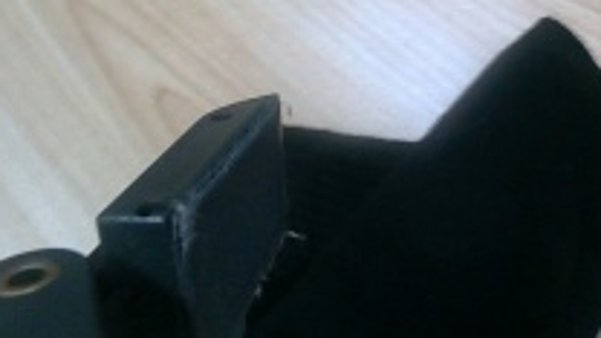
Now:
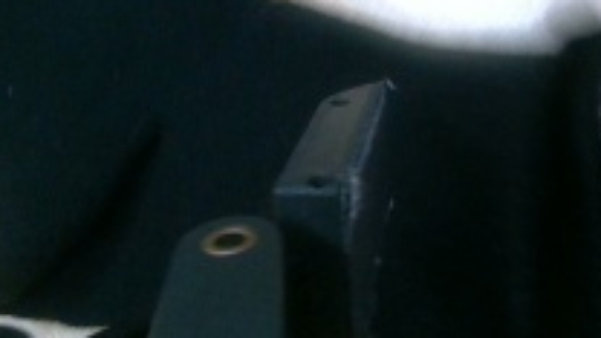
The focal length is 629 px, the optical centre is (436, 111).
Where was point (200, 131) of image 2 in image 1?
out of view
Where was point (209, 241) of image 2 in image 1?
on the gripper
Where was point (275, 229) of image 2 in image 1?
on the gripper
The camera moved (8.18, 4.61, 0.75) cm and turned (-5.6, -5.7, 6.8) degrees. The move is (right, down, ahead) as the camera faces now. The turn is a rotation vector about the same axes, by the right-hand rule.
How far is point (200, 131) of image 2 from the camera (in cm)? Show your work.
In image 1: out of view, so can't triangulate
Depth: about 13.3 cm
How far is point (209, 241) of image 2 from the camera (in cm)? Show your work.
In image 1: it moves with the camera, so can't triangulate
Depth: about 7.0 cm
